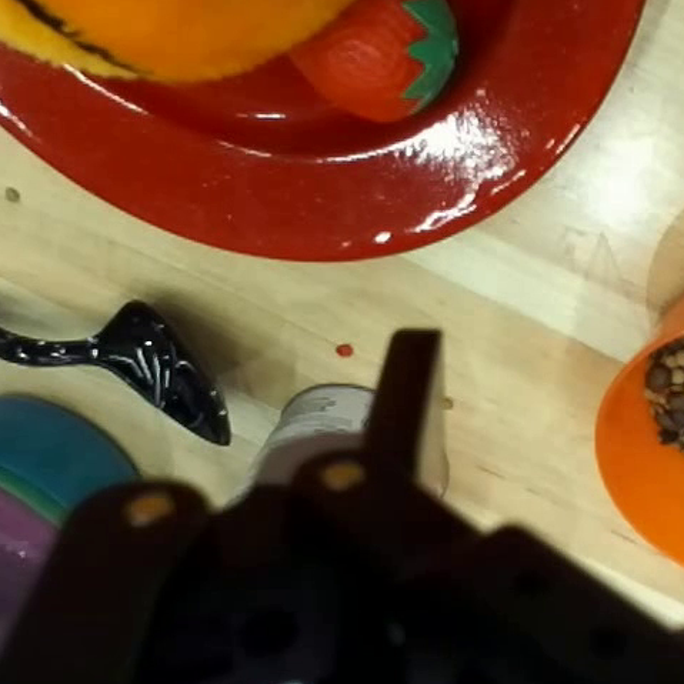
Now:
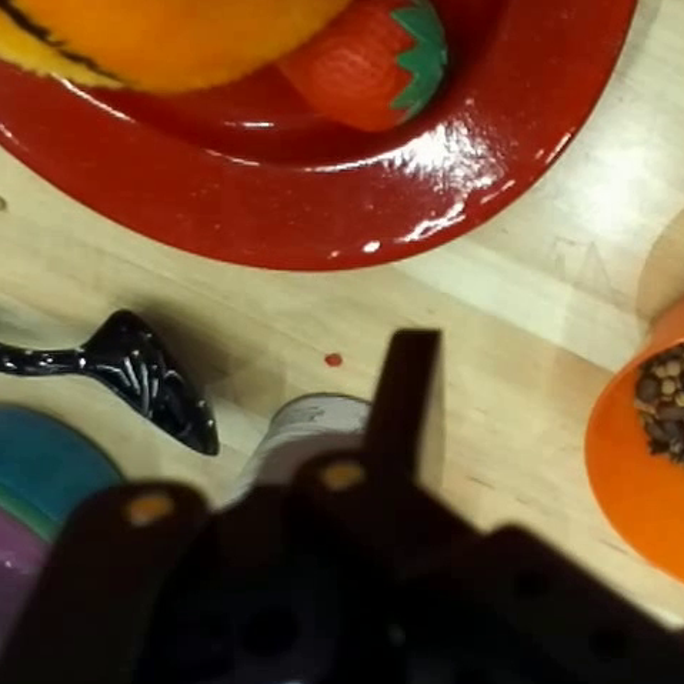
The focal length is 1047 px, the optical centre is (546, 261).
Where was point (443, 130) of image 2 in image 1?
[454, 121]
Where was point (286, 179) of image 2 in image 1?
[297, 170]
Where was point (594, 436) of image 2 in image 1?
[604, 426]
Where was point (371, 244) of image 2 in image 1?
[382, 235]
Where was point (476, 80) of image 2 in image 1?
[487, 71]
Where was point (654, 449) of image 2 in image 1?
[664, 438]
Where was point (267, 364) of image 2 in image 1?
[278, 355]
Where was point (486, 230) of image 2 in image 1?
[496, 221]
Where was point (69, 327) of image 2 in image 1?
[81, 318]
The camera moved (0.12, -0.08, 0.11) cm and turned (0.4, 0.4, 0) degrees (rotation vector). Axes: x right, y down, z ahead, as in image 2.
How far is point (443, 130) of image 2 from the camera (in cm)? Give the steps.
In image 1: (454, 121)
Lens distortion: small
With the camera's turn undone = (454, 121) rotated by (-0.4, -0.4, 0) degrees = (447, 128)
Parallax in x = 447 - 443 = 4 px, too small to triangulate
Estimated depth: about 31.0 cm
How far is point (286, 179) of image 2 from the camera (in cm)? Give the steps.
In image 1: (297, 170)
Lens distortion: small
With the camera's turn undone = (297, 170) rotated by (-0.4, -0.4, 0) degrees = (289, 177)
Parallax in x = 289 - 286 = 3 px, too small to triangulate
Estimated depth: about 33.3 cm
